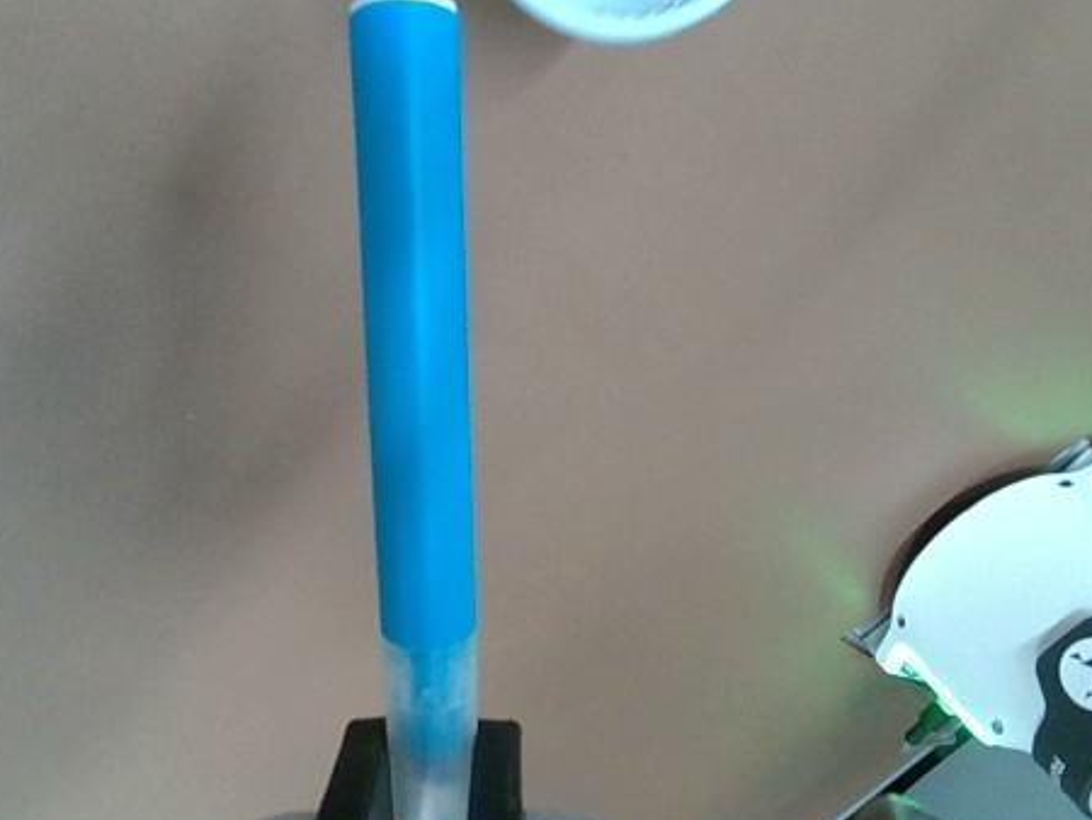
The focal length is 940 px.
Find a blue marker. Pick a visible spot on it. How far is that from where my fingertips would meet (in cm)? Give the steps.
Where the fingertips would meet: pixel (431, 770), depth ≈ 16.4 cm
Blue marker: pixel (411, 306), depth ≈ 12.8 cm
Ahead = object depth − fingertip depth = 12.8 − 16.4 = -3.6 cm
Right of the fingertips ≈ 0.0 cm
Down from the fingertips ≈ -7.6 cm
Distance = √(ahead² + right² + down²) = √((-3.6)² + 0.0² + (-7.6)²) = 8.4 cm
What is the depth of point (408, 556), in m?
0.14
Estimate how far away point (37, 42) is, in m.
0.28
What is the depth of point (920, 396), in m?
0.48
